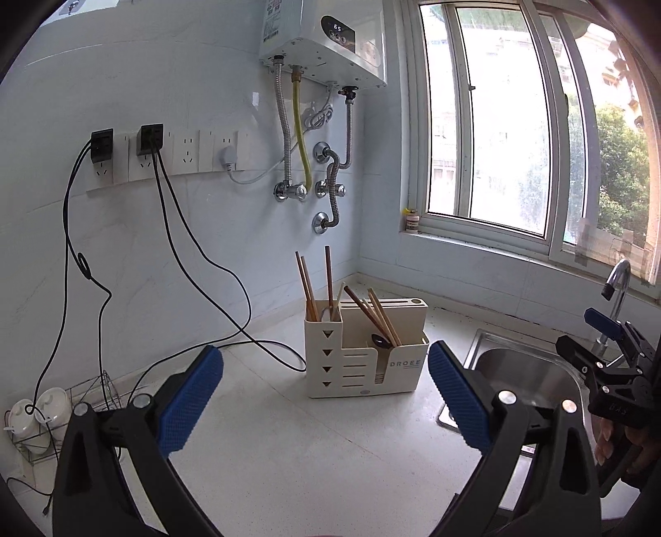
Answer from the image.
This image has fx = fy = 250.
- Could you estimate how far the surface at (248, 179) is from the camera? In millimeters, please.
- Around 517 millimeters.
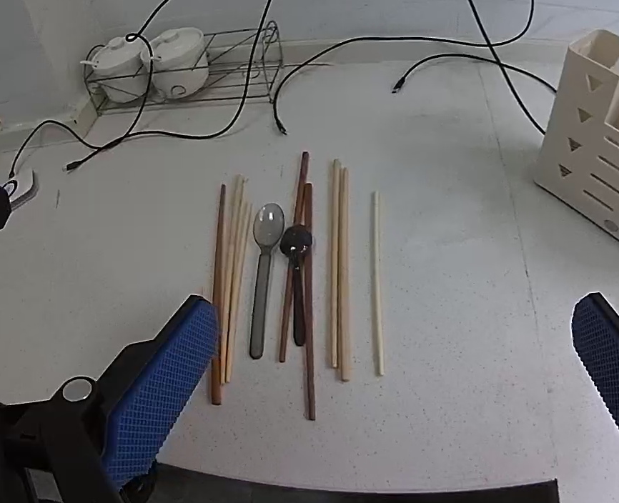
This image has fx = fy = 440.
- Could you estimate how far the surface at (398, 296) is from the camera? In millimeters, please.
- Around 388 millimeters.
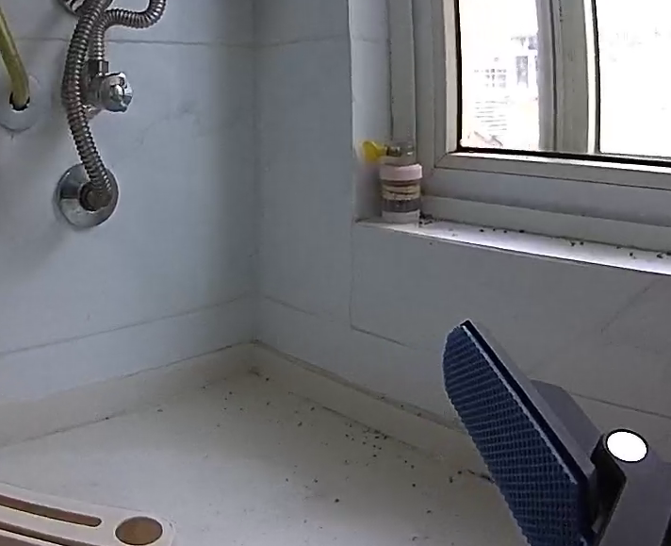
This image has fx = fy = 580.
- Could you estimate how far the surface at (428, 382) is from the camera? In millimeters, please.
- Around 573 millimeters.
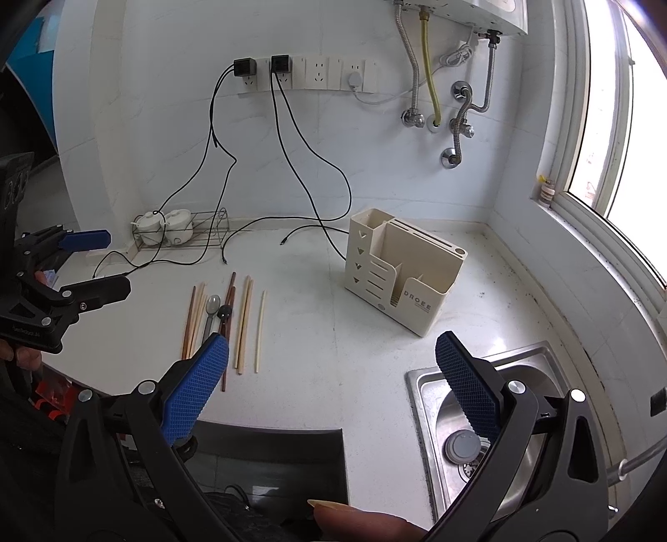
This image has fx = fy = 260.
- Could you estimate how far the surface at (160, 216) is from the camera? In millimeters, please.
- Around 645 millimeters.
